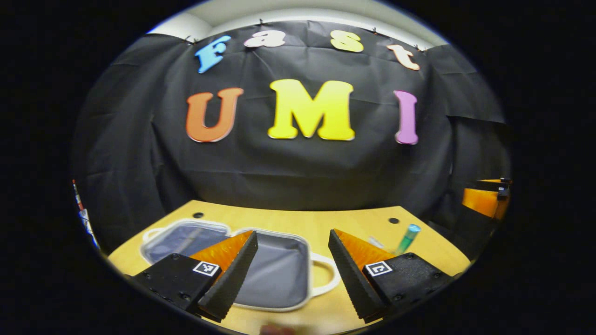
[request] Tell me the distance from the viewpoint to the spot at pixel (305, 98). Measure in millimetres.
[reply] ~532 mm
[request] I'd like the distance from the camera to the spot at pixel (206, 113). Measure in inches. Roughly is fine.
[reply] ~21 in
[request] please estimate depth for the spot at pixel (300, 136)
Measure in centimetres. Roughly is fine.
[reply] ~56 cm
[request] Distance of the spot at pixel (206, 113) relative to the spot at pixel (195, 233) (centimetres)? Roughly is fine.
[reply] ~56 cm
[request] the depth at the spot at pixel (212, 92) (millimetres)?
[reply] ~524 mm
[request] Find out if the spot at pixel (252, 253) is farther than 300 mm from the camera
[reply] No
